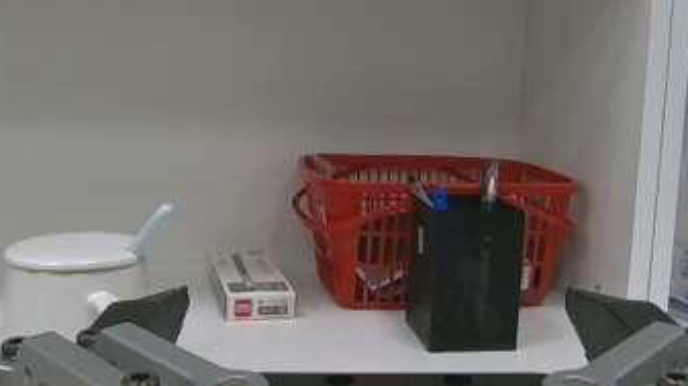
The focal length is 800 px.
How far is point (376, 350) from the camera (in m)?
0.607
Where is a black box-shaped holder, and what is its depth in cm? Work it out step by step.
Position in the image: (464, 282)
Edge pixels: (411, 271), (519, 277)
Size in pixels = √((519 - 411)² + (277 - 271)²) = 108 px
Actual size ≈ 8.3 cm
Depth = focal length × actual size / size in pixels = 800 × 8.3 / 108 = 61.5 cm
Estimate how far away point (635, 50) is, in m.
0.662
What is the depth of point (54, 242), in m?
0.498
